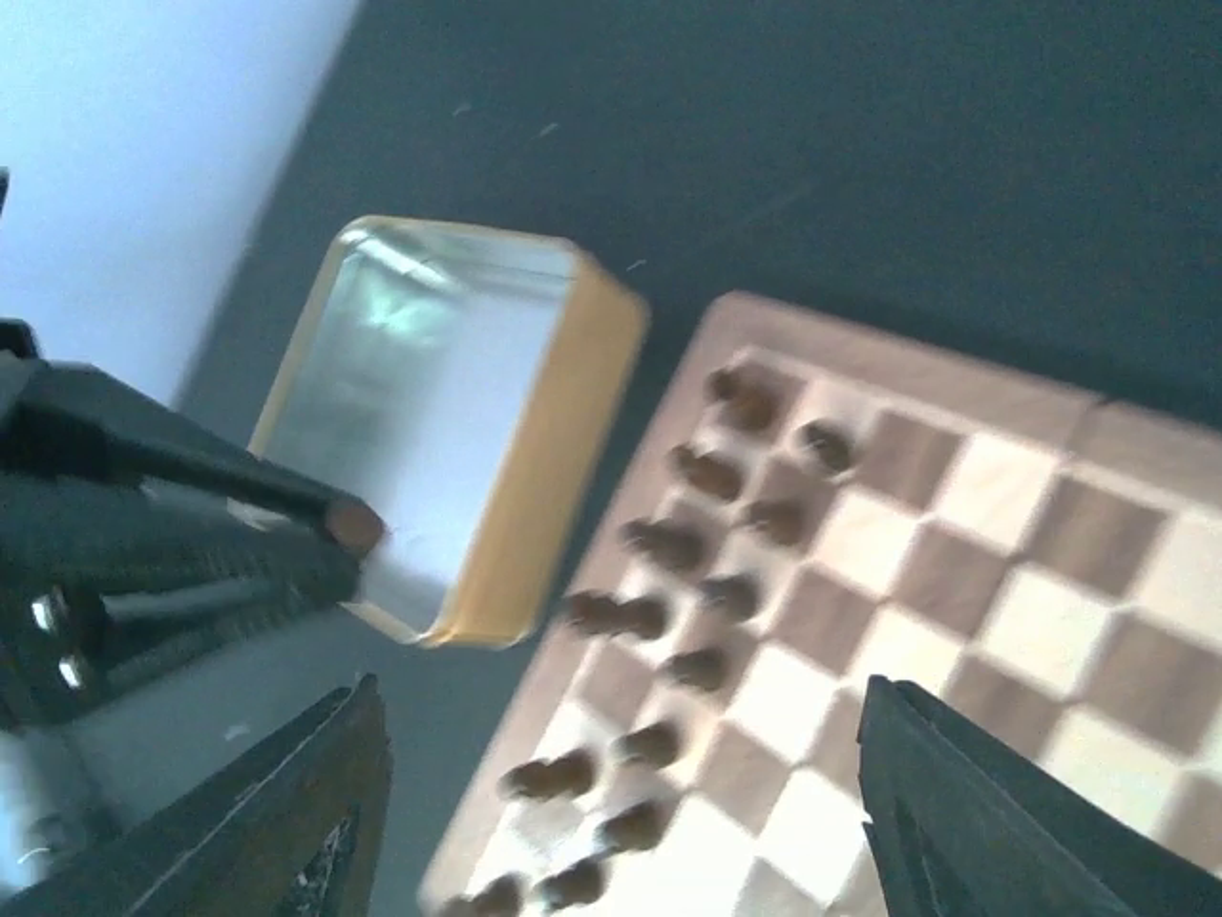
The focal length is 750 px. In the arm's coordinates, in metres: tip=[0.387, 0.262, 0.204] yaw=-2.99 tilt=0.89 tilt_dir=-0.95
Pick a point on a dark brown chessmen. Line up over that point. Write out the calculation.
Dark brown chessmen: at (715, 476)
Going straight down, the gripper lands at: (898, 708)
Offset right in the image ≈ -0.051 m
Offset up in the image ≈ 0.083 m
Image right, in the arm's axes = (cos(yaw), sin(yaw)) = (cos(-2.99), sin(-2.99)) = (-0.989, -0.151)
Image up, in the arm's axes = (-sin(yaw), cos(yaw)) = (0.151, -0.989)
Move = offset right · image right + offset up · image up = -0.051 · (-0.989, -0.151) + 0.083 · (0.151, -0.989) = (0.063, -0.074) m
Target = tip + move = (0.387, 0.262) + (0.063, -0.074) = (0.450, 0.188) m
Distance to move = √(0.063² + (-0.074)²) = 0.097 m
Lined up before moving (within 0.02 m)? 0.097 ≥ 0.02, so no
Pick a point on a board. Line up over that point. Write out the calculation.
Board: at (1012, 553)
Going straight down, the gripper lands at: (898, 708)
Offset right in the image ≈ 0.042 m
Offset up in the image ≈ 0.045 m
Image right, in the arm's axes = (cos(yaw), sin(yaw)) = (cos(-2.99), sin(-2.99)) = (-0.989, -0.151)
Image up, in the arm's axes = (-sin(yaw), cos(yaw)) = (0.151, -0.989)
Move = offset right · image right + offset up · image up = 0.042 · (-0.989, -0.151) + 0.045 · (0.151, -0.989) = (-0.035, -0.051) m
Target = tip + move = (0.387, 0.262) + (-0.035, -0.051) = (0.352, 0.211) m
Distance to move = √((-0.035)² + (-0.051)²) = 0.062 m
Lined up before moving (within 0.02 m)? 0.062 ≥ 0.02, so no
